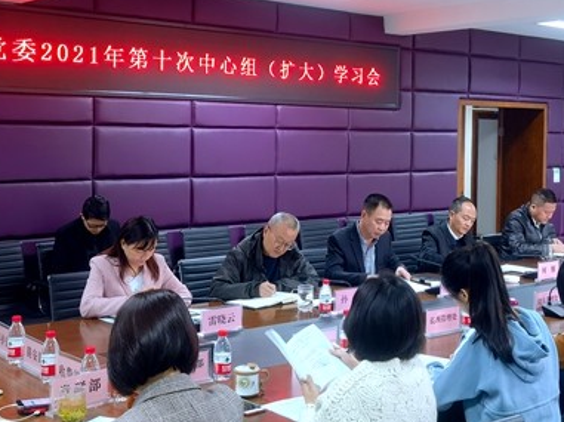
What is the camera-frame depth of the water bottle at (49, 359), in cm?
327.4
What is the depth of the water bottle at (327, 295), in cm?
453.9
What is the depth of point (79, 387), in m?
2.781
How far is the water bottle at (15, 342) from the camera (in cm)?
333.6
